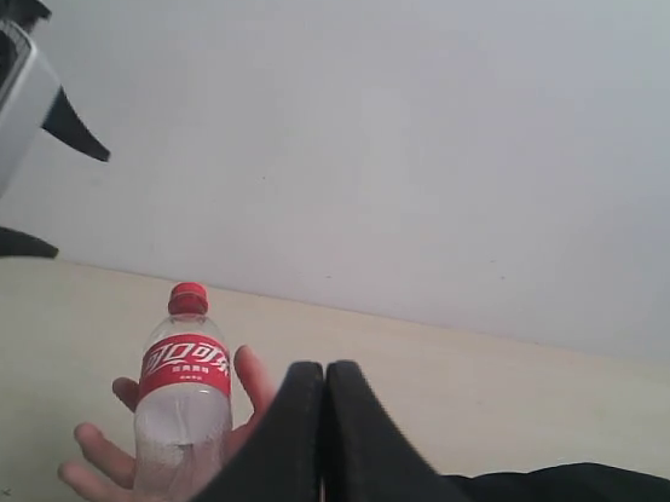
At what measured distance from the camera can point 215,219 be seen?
794 millimetres

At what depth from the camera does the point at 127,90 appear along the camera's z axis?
0.74m

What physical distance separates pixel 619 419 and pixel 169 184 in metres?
0.60

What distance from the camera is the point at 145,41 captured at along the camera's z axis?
2.327ft

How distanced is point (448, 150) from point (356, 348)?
260mm

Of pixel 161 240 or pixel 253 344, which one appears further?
pixel 161 240

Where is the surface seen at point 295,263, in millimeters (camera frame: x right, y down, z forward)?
(-53, 16, 799)

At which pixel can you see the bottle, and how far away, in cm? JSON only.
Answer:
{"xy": [184, 390], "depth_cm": 28.3}

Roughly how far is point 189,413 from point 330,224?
1.646ft

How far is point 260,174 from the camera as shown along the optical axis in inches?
29.77

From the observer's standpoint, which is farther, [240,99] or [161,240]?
[161,240]

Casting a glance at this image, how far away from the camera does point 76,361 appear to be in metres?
0.64

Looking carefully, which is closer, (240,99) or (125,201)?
(240,99)

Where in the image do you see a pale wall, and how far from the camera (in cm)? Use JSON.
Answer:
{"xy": [420, 131], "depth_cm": 69.8}

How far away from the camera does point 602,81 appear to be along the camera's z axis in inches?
25.29

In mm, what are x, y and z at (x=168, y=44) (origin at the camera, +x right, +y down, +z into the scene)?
(-199, -247, 706)

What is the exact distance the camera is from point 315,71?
0.69 m

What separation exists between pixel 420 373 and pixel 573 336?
0.23 meters

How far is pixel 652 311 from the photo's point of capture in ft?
2.44
